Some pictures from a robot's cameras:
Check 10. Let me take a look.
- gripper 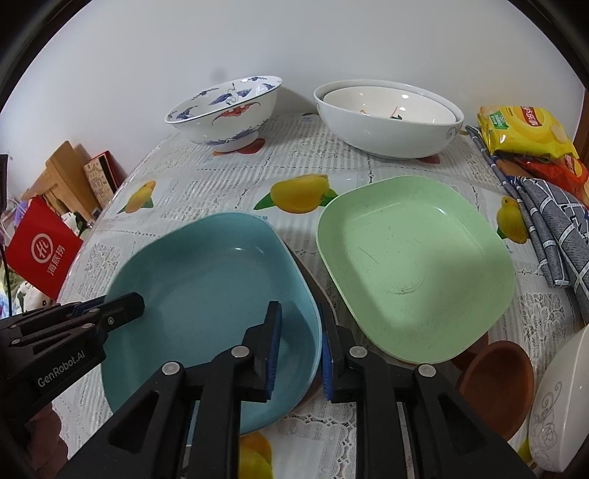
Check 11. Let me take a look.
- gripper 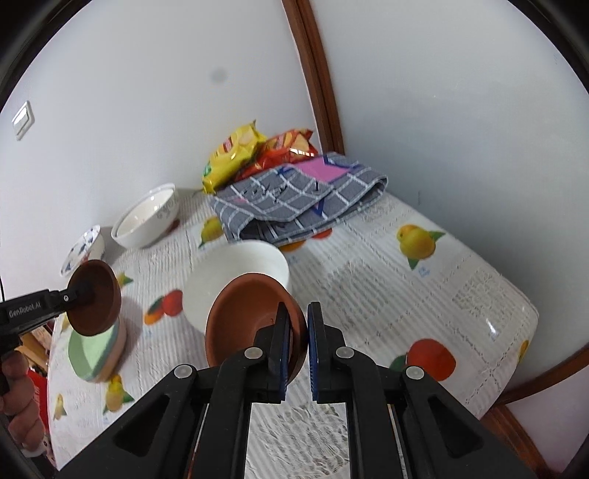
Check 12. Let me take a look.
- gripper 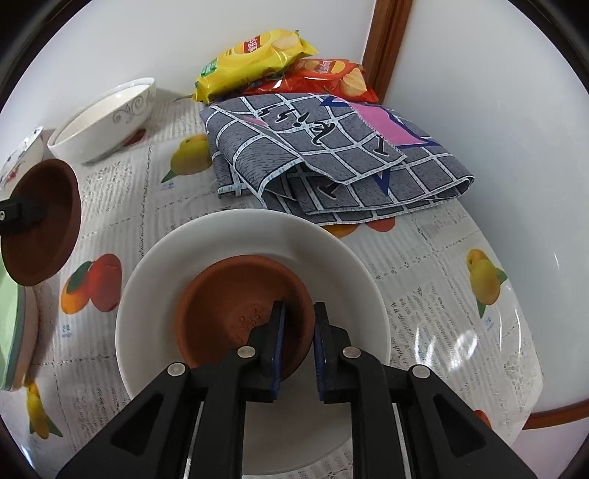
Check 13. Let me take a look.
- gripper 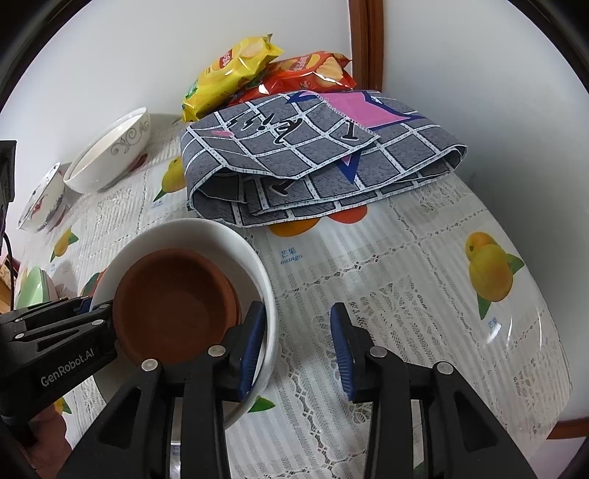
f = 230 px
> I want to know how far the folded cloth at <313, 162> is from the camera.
17.7 cm
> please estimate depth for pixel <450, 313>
13.1 cm
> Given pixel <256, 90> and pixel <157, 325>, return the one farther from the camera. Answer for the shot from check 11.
pixel <256, 90>
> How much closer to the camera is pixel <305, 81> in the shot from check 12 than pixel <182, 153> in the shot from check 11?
23.3 cm
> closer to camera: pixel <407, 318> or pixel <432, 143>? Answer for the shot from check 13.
pixel <407, 318>
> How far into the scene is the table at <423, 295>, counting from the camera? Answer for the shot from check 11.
22.6 cm
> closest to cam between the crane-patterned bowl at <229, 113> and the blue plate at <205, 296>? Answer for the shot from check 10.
the blue plate
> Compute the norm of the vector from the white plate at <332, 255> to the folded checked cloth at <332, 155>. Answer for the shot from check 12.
12.1 cm
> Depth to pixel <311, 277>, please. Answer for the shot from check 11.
28.1 cm
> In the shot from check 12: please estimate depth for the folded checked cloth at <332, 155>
19.3 cm
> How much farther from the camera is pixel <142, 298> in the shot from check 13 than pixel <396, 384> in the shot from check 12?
4.6 cm
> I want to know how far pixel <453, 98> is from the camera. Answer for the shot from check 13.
24.1 cm
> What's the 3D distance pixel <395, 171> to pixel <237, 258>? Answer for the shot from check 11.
42.5 cm
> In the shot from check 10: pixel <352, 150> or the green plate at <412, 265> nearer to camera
the green plate at <412, 265>
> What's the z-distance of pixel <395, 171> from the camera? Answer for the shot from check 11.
48.6 cm
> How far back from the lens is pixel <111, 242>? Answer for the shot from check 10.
22.6 cm
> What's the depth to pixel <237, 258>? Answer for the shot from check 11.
26.6 cm
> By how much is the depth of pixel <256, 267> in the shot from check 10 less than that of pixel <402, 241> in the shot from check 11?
12.7 cm
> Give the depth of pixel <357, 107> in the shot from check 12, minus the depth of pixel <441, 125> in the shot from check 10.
6.8 cm
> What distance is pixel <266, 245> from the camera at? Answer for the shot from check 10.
15.4 cm
